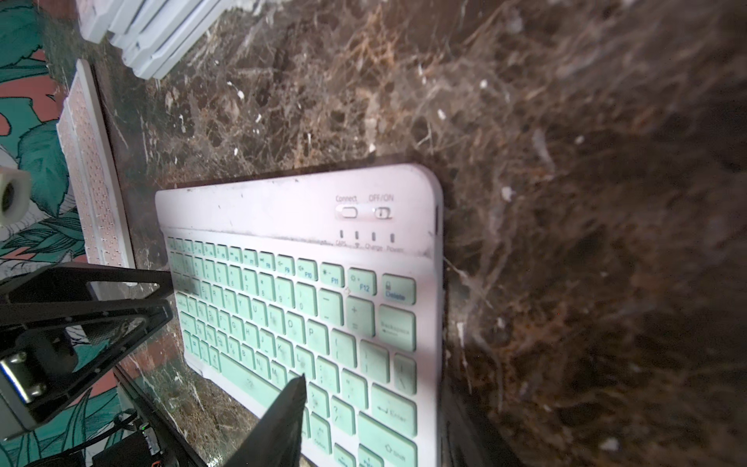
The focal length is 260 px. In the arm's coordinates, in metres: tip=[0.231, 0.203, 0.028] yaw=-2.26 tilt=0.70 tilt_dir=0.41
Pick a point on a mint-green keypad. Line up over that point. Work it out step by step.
Mint-green keypad: pixel (330, 299)
Where the gripper would land: (381, 379)
Offset right in the picture ~ -0.025 m
Offset up in the picture ~ 0.024 m
Picture right, in the arm's axes = (cos(yaw), sin(yaw)) = (cos(-2.26), sin(-2.26)) = (-0.636, -0.772)
Picture up, in the arm's axes = (-sin(yaw), cos(yaw)) = (0.772, -0.636)
Move = offset right * picture right + offset up * picture up = -0.025 * (-0.636, -0.772) + 0.024 * (0.772, -0.636) = (0.034, 0.004) m
New position = tip + move = (0.231, 0.203) + (0.034, 0.004) = (0.265, 0.207) m
Length of the move = sqrt(0.034**2 + 0.004**2) = 0.034 m
Lined up already (within 0.02 m)? 0.034 >= 0.02, so no
